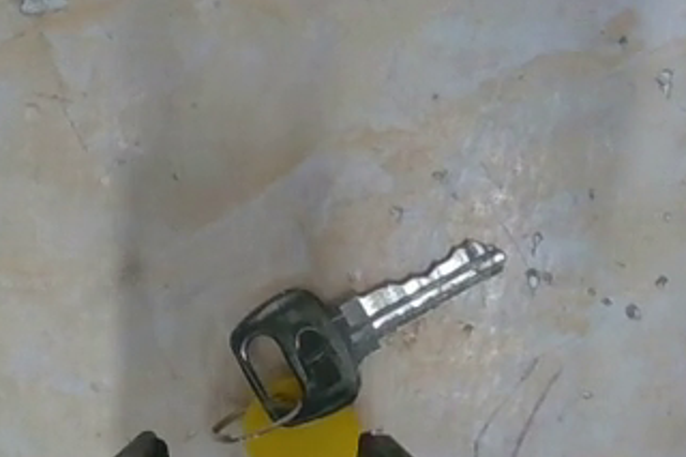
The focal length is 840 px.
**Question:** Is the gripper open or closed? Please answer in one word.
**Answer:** Open

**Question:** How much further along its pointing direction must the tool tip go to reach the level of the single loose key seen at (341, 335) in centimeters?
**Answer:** Something like 2.2 cm.

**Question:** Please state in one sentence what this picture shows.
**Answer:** The picture shows a metal key with a dark head, attached by a ring to a yellow object, lying on a pale, mottled surface.

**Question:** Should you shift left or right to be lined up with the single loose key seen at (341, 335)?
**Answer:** Right, I think.

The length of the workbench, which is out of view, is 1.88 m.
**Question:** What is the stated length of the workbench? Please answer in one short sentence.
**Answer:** The stated length of the workbench is 1.88 m.

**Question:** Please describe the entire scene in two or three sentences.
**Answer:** A key with a dark head and a silver blade rests on a worn, stone-like surface in beige and grey tones. A metal ring passes through its head, and a rounded yellow item lies beneath it. Two dark tips, apparently those of a gripper, are visible at the bottom edge of the view.

